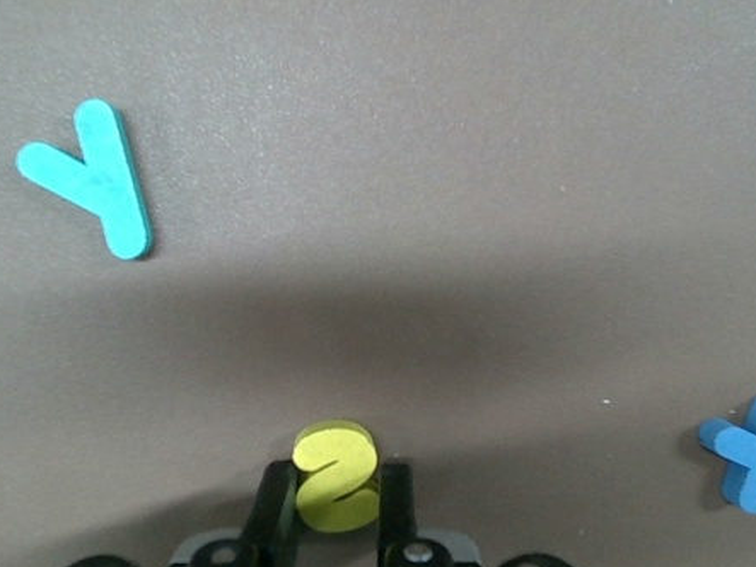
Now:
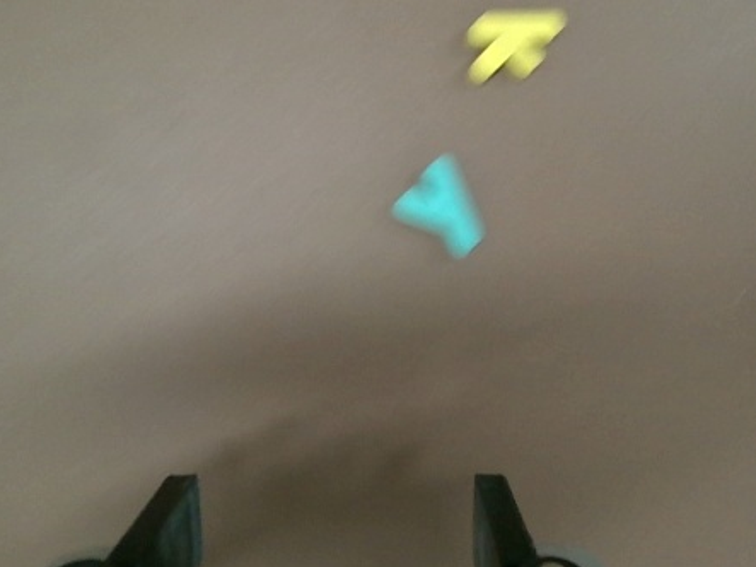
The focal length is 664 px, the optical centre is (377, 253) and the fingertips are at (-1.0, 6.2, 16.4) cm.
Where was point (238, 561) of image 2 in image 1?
out of view
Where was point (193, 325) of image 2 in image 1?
out of view
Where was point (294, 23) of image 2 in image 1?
out of view
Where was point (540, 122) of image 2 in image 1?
[309, 63]
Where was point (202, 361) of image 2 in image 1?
out of view
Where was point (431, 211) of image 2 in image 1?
[78, 181]
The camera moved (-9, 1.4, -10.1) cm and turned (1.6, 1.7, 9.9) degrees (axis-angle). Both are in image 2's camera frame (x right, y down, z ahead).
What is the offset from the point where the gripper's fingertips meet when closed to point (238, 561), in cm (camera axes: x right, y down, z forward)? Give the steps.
Match in image 1: out of view, so can't triangulate
Estimated depth ≈ 23.6 cm
Right of the camera = (x − centre x) × depth / focal length = (238 − 377) × 23.6 / 664 = -4.9 cm
Down from the camera = (y − centre y) × depth / focal length = (561 − 253) × 23.6 / 664 = 10.9 cm
From the fingertips = (right, down, depth) − fingertips = (-4.9, 10.9, 23.6) − (-1.0, 6.2, 16.4) = (-3.9, 4.7, 7.2) cm
Would closing now pinch that exact spot? no
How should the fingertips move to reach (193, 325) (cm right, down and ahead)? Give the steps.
Match in image 1: out of view, so can't triangulate
Estimated depth ≈ 23.3 cm
Right of the camera = (x − centre x) × depth / focal length = (193 − 377) × 23.3 / 664 = -6.5 cm
Down from the camera = (y − centre y) × depth / focal length = (325 − 253) × 23.3 / 664 = 2.5 cm
From the fingertips = (right, down, depth) − fingertips = (-6.5, 2.5, 23.3) − (-1.0, 6.2, 16.4) = (-5.5, -3.7, 6.9) cm
Would closing now pinch that exact spot? no
